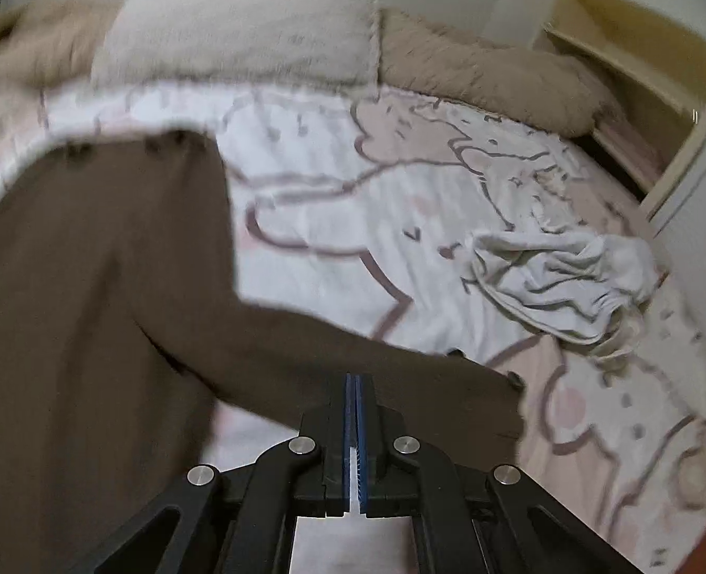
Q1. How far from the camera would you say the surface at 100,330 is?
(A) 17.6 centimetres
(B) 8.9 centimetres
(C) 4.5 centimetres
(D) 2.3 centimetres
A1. (A) 17.6 centimetres

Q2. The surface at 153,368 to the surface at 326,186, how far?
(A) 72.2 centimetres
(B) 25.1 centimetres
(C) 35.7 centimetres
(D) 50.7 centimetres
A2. (B) 25.1 centimetres

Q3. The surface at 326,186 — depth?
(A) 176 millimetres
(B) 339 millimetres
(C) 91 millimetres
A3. (B) 339 millimetres

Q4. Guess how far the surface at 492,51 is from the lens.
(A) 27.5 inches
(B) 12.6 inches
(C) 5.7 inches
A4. (A) 27.5 inches

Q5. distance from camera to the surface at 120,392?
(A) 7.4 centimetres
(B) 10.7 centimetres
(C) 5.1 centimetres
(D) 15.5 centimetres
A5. (D) 15.5 centimetres

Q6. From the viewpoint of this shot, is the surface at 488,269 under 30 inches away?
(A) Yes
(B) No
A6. (A) Yes

